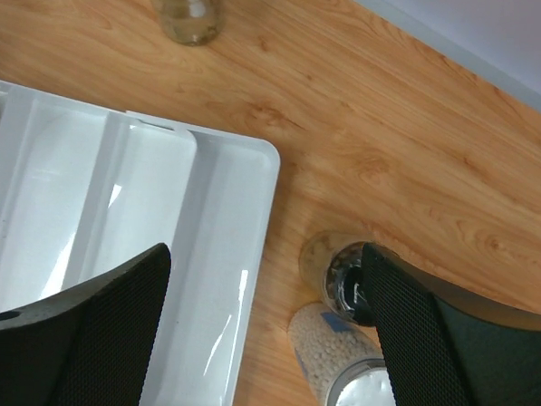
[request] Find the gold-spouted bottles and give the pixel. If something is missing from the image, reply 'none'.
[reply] none
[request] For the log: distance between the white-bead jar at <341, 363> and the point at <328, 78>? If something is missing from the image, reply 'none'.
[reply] about 0.265 meters
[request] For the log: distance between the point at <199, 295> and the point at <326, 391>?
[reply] about 0.158 meters
